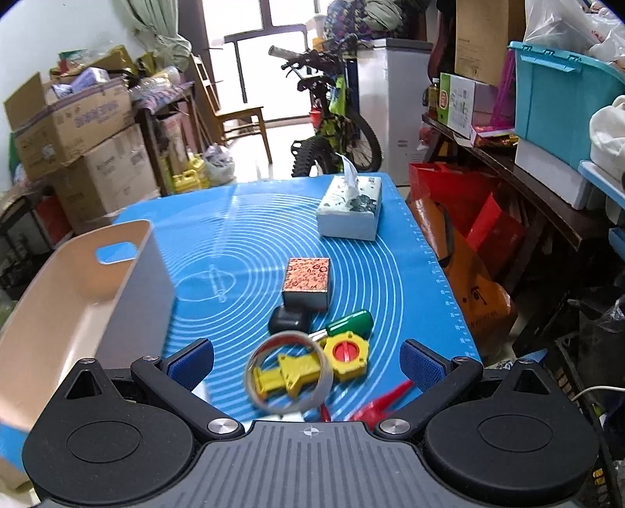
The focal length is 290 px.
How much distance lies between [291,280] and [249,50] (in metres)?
3.097

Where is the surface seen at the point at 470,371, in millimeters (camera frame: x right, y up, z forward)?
(49, -30, 78)

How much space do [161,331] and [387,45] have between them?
144.7cm

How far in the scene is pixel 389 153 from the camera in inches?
55.82

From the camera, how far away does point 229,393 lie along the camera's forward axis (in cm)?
28.0

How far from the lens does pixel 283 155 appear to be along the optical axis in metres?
2.106

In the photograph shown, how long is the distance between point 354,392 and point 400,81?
1412 mm

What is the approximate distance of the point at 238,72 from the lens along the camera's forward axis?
243.3cm

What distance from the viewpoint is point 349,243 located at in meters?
0.449

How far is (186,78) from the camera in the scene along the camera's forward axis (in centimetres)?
147.6

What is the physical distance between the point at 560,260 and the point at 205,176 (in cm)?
186.0

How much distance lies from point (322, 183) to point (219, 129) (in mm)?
1621

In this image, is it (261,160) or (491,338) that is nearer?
(491,338)

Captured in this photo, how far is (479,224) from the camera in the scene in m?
0.815

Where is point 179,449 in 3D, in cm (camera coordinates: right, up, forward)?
(-2.7, -3.5, 4.7)

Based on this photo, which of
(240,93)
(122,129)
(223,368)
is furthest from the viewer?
(240,93)

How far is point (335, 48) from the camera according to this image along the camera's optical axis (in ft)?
3.596

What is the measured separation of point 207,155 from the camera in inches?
68.47

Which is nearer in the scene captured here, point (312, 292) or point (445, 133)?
point (312, 292)

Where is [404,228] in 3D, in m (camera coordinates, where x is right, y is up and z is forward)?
(0.153, 0.079, 0.468)

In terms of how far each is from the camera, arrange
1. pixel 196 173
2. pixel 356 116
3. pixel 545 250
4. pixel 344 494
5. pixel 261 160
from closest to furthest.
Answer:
pixel 344 494
pixel 545 250
pixel 356 116
pixel 196 173
pixel 261 160

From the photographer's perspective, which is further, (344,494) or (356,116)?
(356,116)

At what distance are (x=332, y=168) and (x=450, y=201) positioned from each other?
45.0 centimetres
